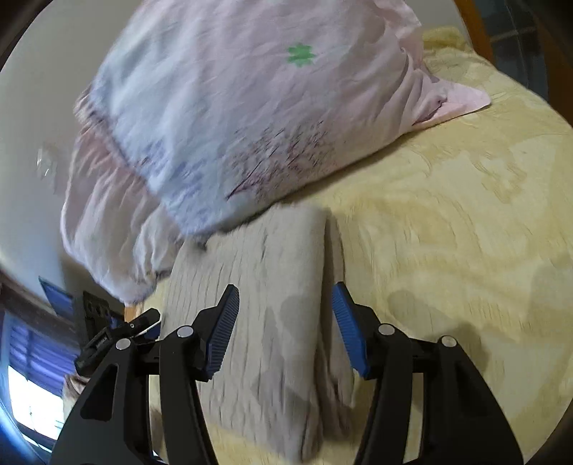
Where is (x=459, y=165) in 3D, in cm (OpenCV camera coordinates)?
(15.3, -5.9, 14.3)

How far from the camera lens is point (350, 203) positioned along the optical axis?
0.209 meters

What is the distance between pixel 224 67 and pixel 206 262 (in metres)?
0.225

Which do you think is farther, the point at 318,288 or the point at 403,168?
the point at 403,168

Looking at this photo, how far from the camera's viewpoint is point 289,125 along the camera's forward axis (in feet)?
0.599

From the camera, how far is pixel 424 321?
11.9cm

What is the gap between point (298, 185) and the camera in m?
0.244

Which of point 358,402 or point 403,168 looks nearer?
point 358,402

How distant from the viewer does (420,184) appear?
165 millimetres

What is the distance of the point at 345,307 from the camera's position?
0.311 ft

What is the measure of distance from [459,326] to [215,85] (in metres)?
0.274

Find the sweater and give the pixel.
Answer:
(265, 304)

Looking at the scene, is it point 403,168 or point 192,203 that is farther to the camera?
point 192,203

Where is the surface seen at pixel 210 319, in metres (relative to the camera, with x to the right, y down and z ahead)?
(-0.032, 0.037, 0.084)

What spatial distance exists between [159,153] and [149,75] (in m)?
0.104

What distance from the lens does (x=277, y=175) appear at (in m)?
0.225

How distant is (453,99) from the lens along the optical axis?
0.522ft

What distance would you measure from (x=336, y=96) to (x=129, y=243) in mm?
456
